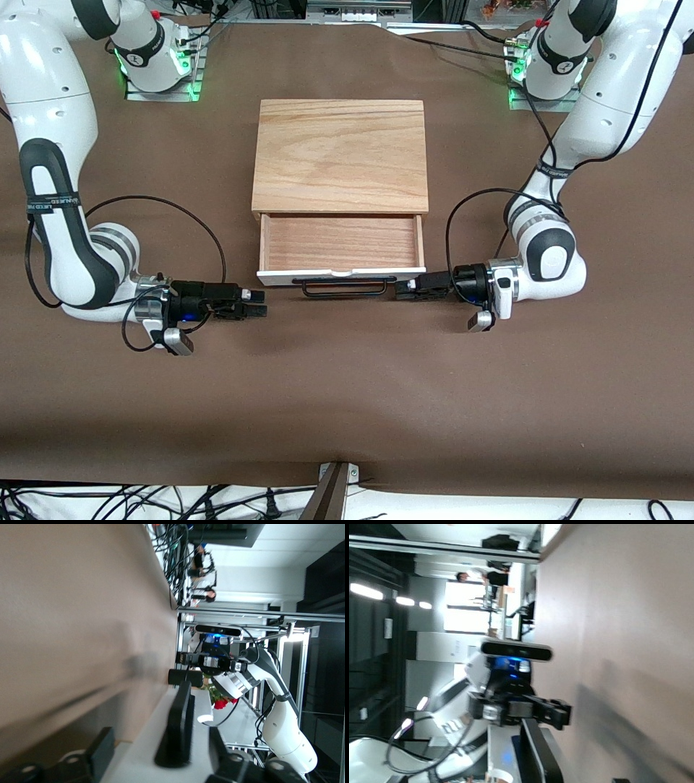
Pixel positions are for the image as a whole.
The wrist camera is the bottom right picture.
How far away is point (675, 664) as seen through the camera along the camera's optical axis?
1.145 ft

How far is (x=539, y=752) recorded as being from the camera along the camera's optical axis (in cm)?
24.6

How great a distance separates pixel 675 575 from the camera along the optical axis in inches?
13.93

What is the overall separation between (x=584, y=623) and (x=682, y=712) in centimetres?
40.1

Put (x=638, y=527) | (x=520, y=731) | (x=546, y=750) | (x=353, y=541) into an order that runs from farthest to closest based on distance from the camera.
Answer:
(x=353, y=541) → (x=638, y=527) → (x=520, y=731) → (x=546, y=750)

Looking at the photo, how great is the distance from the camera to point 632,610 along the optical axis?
468 millimetres

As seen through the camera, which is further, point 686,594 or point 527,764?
point 686,594

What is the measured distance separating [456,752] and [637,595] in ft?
1.25

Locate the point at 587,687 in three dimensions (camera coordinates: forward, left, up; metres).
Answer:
(0.664, -0.130, -0.066)

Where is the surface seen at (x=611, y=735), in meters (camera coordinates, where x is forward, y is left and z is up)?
(0.523, -0.140, -0.128)

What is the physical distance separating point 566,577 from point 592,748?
1.553 ft

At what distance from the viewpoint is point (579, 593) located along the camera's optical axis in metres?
0.76

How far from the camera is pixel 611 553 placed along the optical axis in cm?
56.5

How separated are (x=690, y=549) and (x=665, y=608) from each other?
71 millimetres

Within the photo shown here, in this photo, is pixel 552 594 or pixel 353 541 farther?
pixel 353 541

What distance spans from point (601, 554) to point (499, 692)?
32.4 cm

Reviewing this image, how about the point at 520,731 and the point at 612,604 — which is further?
the point at 612,604

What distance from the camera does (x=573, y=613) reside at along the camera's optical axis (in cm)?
80.6

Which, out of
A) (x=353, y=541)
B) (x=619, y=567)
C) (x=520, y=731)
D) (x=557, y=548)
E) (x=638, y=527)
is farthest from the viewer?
(x=353, y=541)

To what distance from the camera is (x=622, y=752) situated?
47.5 cm

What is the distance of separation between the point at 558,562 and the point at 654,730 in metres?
0.72

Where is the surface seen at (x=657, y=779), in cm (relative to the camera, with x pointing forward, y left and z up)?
(36.7, -15.0, -13.9)

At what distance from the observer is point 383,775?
644 mm
